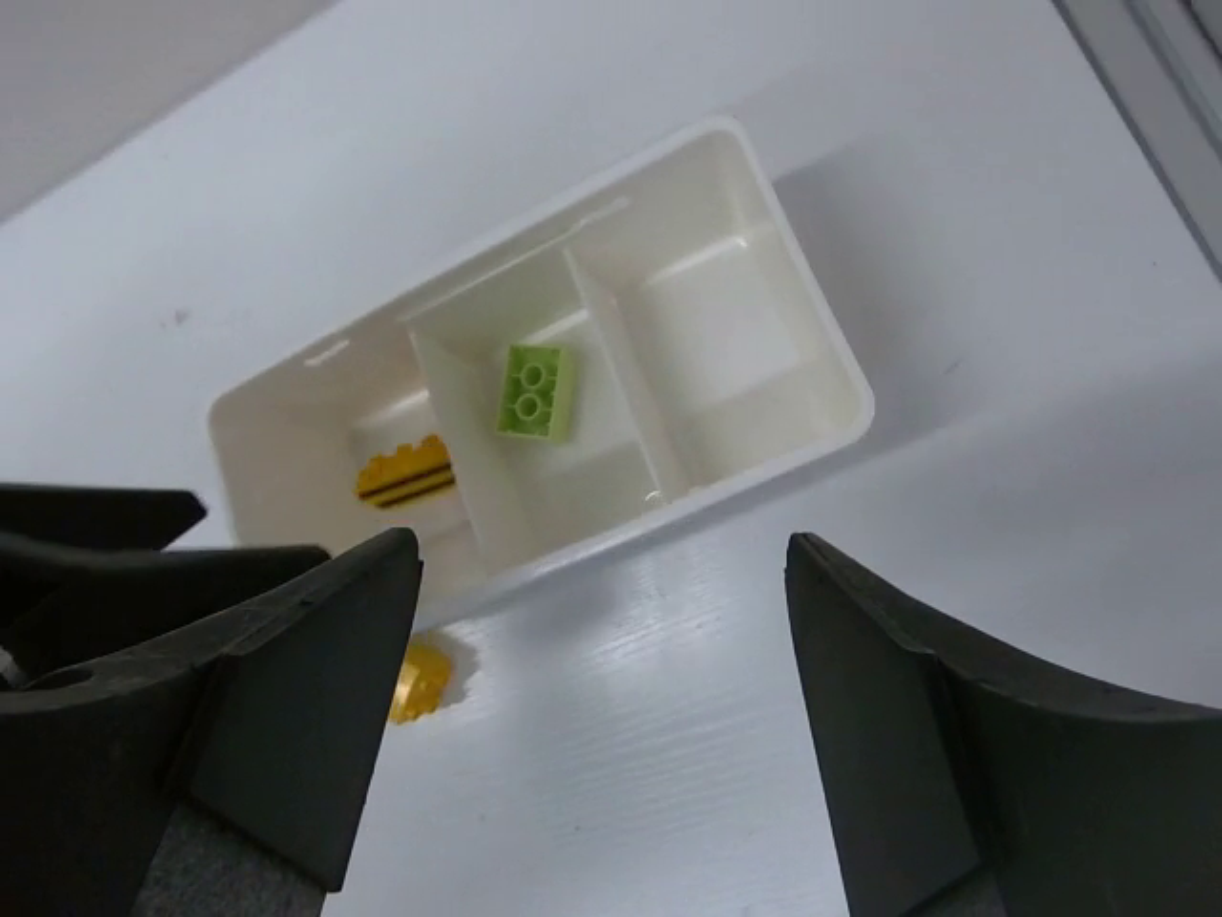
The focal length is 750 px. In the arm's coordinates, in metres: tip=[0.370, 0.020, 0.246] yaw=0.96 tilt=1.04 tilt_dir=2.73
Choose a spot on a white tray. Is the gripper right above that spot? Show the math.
White tray: at (718, 377)
Spot straight below the gripper: (769, 554)
Gap right in the picture ≈ -0.021 m
Gap up in the picture ≈ 0.088 m
Picture right, in the arm's axes = (cos(yaw), sin(yaw)) = (cos(0.96), sin(0.96)) = (0.574, 0.819)
Picture up, in the arm's axes = (-sin(yaw), cos(yaw)) = (-0.819, 0.574)
Move = gap right × picture right + gap up × picture up = -0.021 × (0.574, 0.819) + 0.088 × (-0.819, 0.574) = (-0.084, 0.033) m
Target = tip + move = (0.370, 0.020) + (-0.084, 0.033) = (0.286, 0.053) m
Length of the move = √((-0.084)² + 0.033²) = 0.090 m
Lined up (within 0.02 m)? 0.090 ≥ 0.02, so no
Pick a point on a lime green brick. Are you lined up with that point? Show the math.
Lime green brick: at (537, 392)
Spot straight below the gripper: (769, 554)
Gap right in the picture ≈ -0.109 m
Gap up in the picture ≈ 0.081 m
Picture right, in the arm's axes = (cos(yaw), sin(yaw)) = (cos(0.96), sin(0.96)) = (0.574, 0.819)
Picture up, in the arm's axes = (-sin(yaw), cos(yaw)) = (-0.819, 0.574)
Move = gap right × picture right + gap up × picture up = -0.109 × (0.574, 0.819) + 0.081 × (-0.819, 0.574) = (-0.129, -0.043) m
Target = tip + move = (0.370, 0.020) + (-0.129, -0.043) = (0.241, -0.023) m
Length of the move = √((-0.129)² + (-0.043)²) = 0.136 m
Lined up (within 0.02 m)? 0.136 ≥ 0.02, so no
